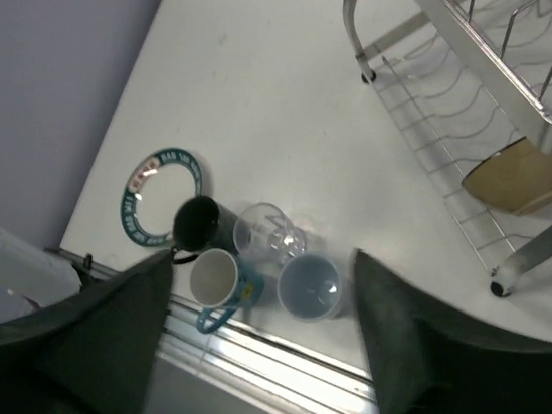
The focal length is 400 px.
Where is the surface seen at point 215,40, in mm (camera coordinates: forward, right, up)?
(852, -130, 359)

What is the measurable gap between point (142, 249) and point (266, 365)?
13.44 inches

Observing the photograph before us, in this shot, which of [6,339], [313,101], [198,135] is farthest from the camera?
[198,135]

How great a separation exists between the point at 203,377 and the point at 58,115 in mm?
647

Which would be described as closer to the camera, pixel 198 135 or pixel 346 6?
pixel 346 6

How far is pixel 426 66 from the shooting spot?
0.590 metres

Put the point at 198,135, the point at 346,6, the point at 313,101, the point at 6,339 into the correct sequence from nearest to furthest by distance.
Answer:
1. the point at 6,339
2. the point at 346,6
3. the point at 313,101
4. the point at 198,135

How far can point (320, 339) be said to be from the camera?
1.826ft

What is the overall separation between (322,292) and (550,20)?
0.467 metres

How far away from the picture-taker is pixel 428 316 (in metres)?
0.085

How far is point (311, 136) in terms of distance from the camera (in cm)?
66.8

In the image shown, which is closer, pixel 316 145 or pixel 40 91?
pixel 316 145

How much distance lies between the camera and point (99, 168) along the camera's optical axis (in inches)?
35.48

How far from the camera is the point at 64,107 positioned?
875mm

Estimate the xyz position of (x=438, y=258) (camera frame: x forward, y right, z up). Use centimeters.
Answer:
(51.9, 21.5, -6.8)

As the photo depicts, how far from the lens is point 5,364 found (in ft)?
0.194

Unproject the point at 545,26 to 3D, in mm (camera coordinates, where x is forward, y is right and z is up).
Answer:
(511, 350, 234)

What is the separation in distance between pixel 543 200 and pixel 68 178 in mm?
913

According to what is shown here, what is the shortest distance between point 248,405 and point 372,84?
1.711ft

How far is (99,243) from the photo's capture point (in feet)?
2.699

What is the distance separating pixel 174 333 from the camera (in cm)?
66.6

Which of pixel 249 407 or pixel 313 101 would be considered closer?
pixel 249 407

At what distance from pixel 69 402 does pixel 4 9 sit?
36.18 inches
